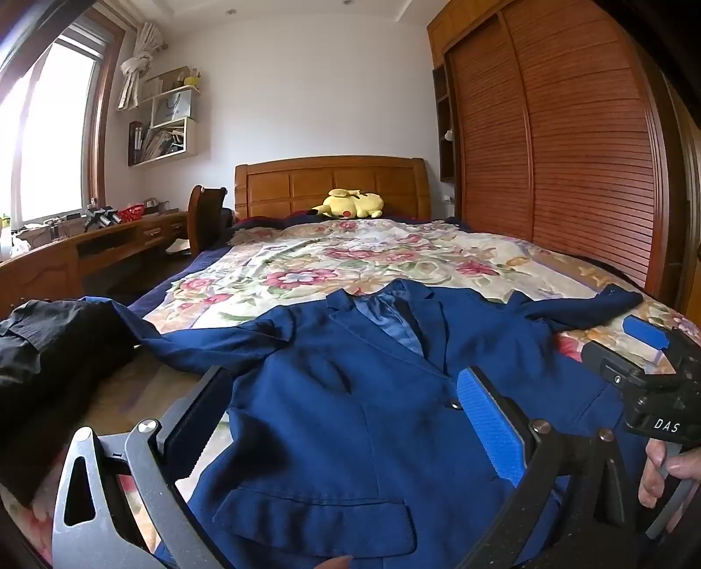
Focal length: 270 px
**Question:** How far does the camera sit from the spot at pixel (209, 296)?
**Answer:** Approximately 0.605 metres

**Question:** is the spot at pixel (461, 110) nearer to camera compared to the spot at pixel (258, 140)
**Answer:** Yes

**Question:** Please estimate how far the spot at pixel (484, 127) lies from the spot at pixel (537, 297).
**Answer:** Approximately 1.250 metres

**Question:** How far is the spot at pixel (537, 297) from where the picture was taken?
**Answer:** Approximately 0.488 metres

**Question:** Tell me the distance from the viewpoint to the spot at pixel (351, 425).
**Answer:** Approximately 0.222 metres

